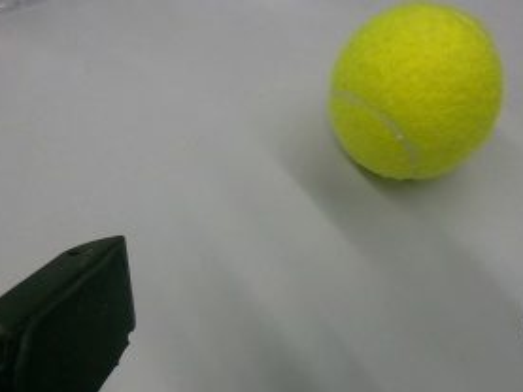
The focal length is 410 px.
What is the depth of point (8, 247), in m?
0.165
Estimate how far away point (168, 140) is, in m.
0.191
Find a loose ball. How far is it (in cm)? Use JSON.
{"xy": [414, 89], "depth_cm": 13.4}
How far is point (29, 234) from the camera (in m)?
0.168
